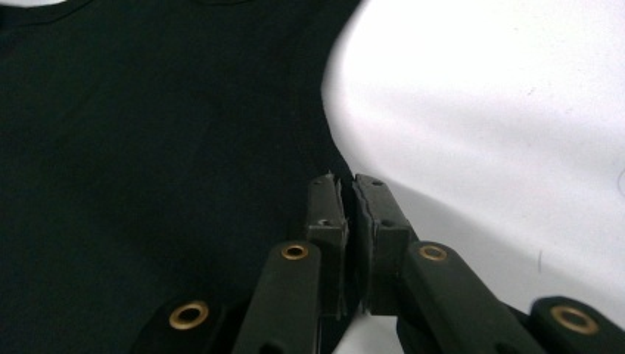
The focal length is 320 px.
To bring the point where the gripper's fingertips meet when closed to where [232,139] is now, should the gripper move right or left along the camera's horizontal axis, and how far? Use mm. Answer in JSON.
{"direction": "left", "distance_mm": 41}

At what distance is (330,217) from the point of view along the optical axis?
0.080m

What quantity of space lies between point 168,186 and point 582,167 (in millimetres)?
148

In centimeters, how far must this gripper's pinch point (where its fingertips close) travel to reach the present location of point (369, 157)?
2.7

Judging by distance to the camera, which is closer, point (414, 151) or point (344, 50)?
point (414, 151)

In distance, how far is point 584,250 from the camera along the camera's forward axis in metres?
0.096

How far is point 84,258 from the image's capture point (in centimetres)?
11.7

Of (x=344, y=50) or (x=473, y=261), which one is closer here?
(x=473, y=261)

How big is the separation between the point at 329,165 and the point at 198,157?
5.5 cm

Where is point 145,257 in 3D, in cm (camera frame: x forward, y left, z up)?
(10.7, 5.6, -2.7)

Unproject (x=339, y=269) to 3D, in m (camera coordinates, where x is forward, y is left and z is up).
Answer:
(0.076, -0.007, -0.022)

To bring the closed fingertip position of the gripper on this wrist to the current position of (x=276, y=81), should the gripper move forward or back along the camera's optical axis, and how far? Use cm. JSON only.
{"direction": "forward", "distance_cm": 3.5}

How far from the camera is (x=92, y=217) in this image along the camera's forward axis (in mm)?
130

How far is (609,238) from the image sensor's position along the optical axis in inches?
3.78

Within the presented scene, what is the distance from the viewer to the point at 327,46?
6.27 inches

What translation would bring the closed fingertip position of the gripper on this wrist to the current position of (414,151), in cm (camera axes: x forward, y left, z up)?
(1.3, -3.1, 1.7)

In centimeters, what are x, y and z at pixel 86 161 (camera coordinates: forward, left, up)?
(15.7, 11.1, 0.8)

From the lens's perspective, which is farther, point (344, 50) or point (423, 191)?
point (344, 50)

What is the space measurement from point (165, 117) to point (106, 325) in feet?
0.318

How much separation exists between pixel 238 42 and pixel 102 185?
97 mm

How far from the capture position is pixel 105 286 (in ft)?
0.346

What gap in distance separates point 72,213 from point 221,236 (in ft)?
0.264

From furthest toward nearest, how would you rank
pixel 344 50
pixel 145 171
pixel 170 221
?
pixel 344 50
pixel 145 171
pixel 170 221

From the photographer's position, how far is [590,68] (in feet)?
0.398

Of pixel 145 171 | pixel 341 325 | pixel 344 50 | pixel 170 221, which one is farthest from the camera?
pixel 344 50

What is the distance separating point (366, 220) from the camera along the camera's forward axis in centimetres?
7.9

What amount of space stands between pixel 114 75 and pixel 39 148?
56 millimetres
